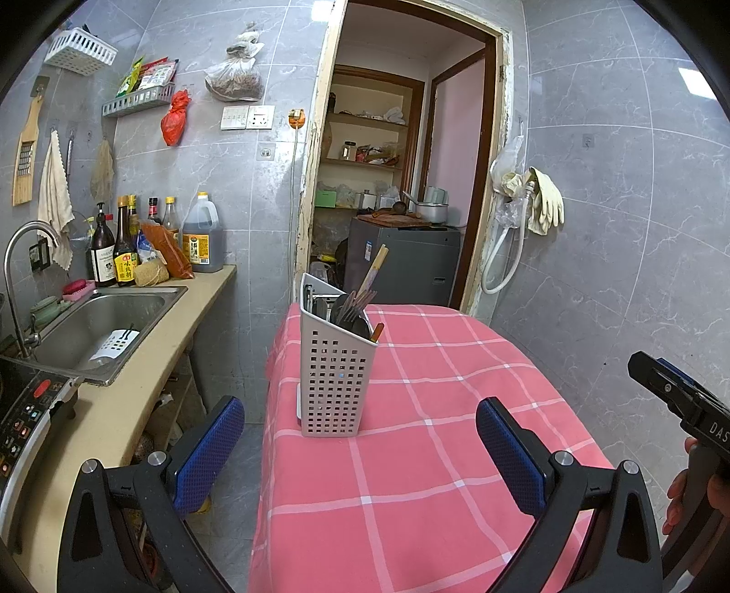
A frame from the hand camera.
Which is the closer of the two, the pink checked tablecloth at (x=410, y=456) or the point at (x=451, y=398)? The pink checked tablecloth at (x=410, y=456).
What's the depth of the white perforated utensil holder at (x=335, y=378) in this frame (inches)? 10.9 in.
Camera distance of the point at (x=536, y=310) (inches)? 35.6 in.
